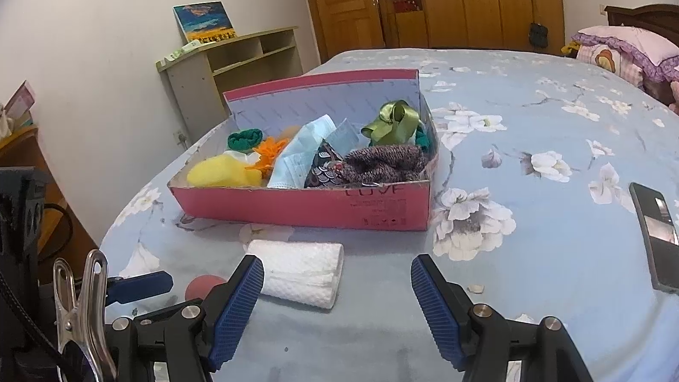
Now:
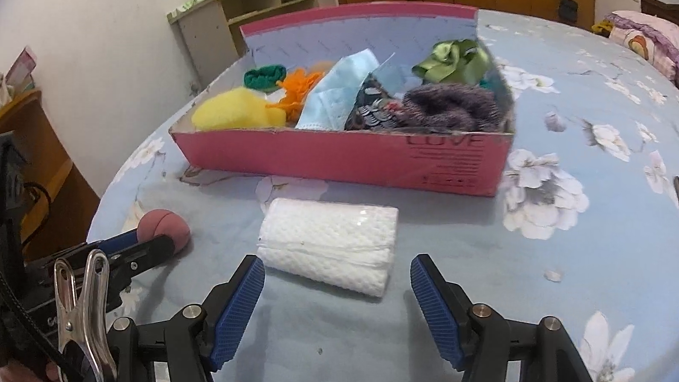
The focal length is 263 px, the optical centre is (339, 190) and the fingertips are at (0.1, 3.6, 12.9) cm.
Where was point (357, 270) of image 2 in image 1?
[311, 289]
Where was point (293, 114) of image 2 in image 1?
[267, 173]
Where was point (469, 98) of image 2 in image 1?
[393, 156]
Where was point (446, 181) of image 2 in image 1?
[383, 221]
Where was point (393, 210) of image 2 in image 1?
[337, 245]
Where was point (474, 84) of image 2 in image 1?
[403, 142]
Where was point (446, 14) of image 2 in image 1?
[392, 77]
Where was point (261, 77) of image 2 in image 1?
[242, 140]
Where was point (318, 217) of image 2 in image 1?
[284, 252]
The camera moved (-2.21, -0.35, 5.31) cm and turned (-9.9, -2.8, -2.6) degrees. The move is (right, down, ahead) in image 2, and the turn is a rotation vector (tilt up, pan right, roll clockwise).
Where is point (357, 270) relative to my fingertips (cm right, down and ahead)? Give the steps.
In image 1: (311, 289)
Lens distortion: too large to triangulate
Depth ≈ 12.7 cm
Right of the camera = (x − centre x) × depth / focal length = (357 − 339) × 12.7 / 263 = 0.9 cm
Down from the camera = (y − centre y) × depth / focal length = (270 − 190) × 12.7 / 263 = 3.9 cm
Offset = (right, down, depth) − fingertips = (0.9, 3.9, 12.7) − (0.1, 3.6, 12.9) = (0.8, 0.3, -0.2) cm
Between the fingers? yes
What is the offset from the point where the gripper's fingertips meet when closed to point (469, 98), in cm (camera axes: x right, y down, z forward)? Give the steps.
In image 1: (393, 156)
Lens distortion: too large to triangulate
Depth ≈ 13.4 cm
Right of the camera ≈ 7.7 cm
Down from the camera ≈ -5.4 cm
Offset = (right, down, depth) − fingertips = (7.7, -5.4, 13.4) − (0.1, 3.6, 12.9) = (7.6, -9.0, 0.5) cm
Between the fingers? no
